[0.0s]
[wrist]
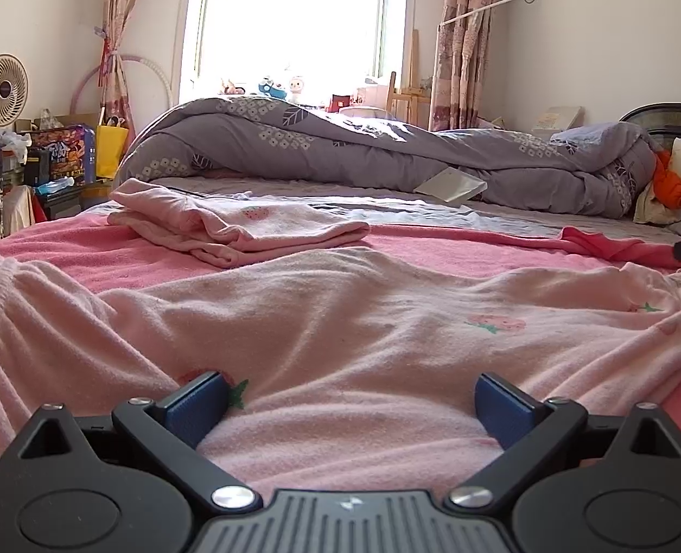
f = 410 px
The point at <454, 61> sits 7.1 feet from the camera.
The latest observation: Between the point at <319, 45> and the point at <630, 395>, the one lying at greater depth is the point at <319, 45>.
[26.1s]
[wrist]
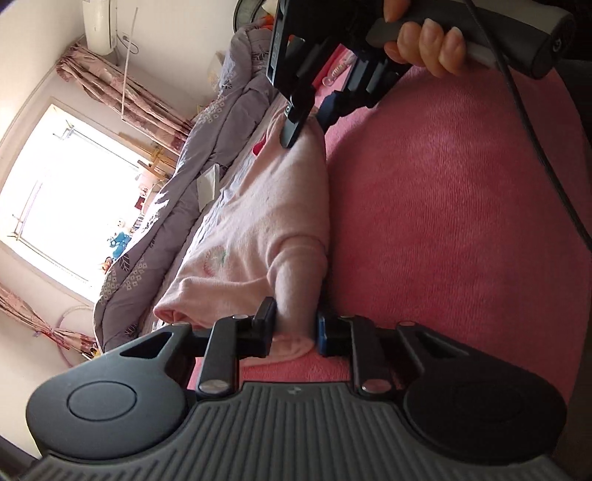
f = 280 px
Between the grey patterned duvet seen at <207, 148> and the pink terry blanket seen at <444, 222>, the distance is 3.5 feet.
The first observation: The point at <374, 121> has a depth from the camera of 3.6 feet.
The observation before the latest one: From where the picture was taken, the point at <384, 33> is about 9.3 feet away.
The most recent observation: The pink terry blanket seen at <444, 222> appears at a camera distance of 0.4 feet.
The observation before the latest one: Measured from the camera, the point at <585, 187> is 3.4 feet away.
